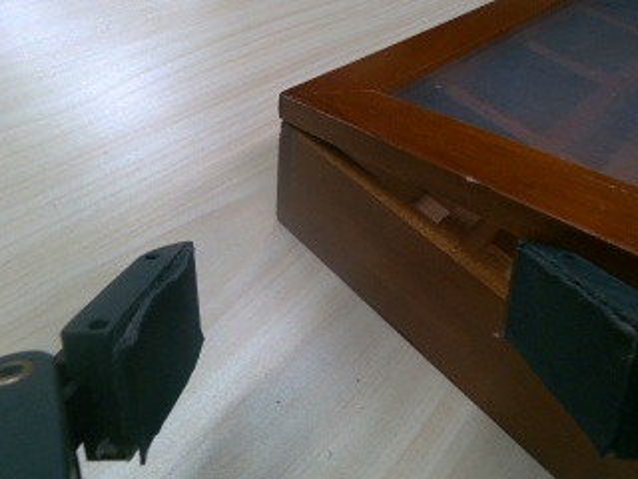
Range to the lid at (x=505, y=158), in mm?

Close to 106 millimetres.

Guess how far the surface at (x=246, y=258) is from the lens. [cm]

Its depth is about 17.6 centimetres.

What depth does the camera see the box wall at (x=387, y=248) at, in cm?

The camera is 14.5 centimetres from the box wall at (x=387, y=248).

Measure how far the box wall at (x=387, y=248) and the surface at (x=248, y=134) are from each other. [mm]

They're about 112 millimetres apart.

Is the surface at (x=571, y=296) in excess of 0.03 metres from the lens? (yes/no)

yes

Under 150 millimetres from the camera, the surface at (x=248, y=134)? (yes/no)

no

